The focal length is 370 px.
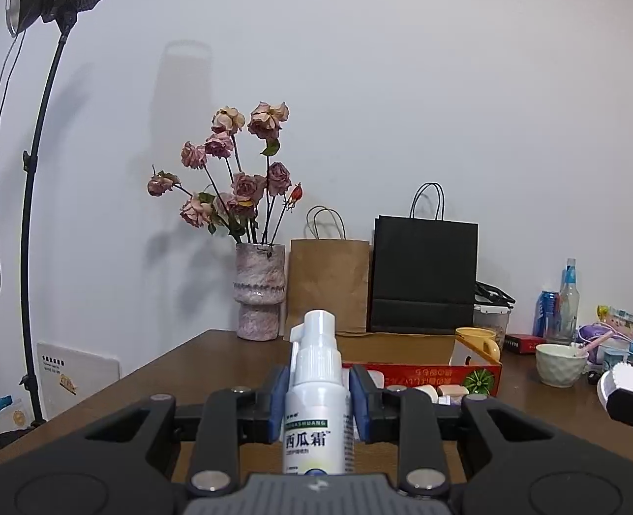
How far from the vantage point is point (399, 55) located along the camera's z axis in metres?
0.961

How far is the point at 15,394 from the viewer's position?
110.6 cm

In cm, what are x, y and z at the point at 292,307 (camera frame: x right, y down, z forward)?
(-6.2, 12.9, 94.0)

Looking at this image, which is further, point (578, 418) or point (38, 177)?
point (38, 177)

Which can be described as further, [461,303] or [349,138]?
[349,138]

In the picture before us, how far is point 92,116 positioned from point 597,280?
1.768 metres

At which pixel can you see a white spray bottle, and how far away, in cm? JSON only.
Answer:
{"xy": [318, 412], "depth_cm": 11.7}

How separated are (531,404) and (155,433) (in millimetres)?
622

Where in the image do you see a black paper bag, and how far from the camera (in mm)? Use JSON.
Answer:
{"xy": [425, 278], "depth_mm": 850}

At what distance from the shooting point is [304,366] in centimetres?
13.4

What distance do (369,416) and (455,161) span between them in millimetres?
977

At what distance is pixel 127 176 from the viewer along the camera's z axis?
1.042 meters

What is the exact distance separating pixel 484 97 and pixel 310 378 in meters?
1.085

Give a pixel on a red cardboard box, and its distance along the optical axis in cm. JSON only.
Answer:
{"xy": [425, 373], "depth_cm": 50.9}

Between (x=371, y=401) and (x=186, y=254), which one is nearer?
(x=371, y=401)

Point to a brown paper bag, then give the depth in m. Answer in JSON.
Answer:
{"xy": [329, 284], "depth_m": 0.917}

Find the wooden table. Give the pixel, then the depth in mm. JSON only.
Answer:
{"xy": [204, 368], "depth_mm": 650}

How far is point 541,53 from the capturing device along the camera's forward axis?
2.995ft

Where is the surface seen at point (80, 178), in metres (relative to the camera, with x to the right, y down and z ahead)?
(-0.812, -0.286, 1.061)

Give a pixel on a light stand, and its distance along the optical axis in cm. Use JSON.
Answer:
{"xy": [26, 229], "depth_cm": 71.7}

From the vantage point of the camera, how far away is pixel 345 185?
38.50 inches

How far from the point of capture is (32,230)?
1.084m

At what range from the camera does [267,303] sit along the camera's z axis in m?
0.885
